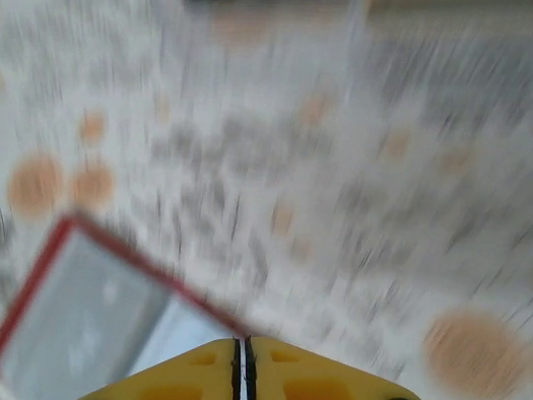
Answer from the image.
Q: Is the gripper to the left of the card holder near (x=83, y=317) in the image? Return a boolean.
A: false
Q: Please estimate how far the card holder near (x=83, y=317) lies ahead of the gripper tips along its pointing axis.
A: 0.10m
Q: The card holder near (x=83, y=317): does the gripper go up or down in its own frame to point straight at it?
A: down
